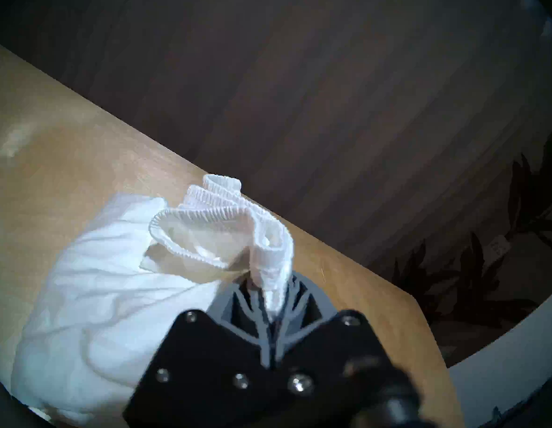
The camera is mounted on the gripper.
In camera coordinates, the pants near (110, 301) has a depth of 4.7 in.
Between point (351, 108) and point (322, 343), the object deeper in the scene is point (351, 108).
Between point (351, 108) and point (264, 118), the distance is 11.7 in.
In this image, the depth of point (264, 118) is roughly 30.4 in.
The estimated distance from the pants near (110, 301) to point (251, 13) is 31.3 in.
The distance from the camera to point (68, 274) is 4.8 in.
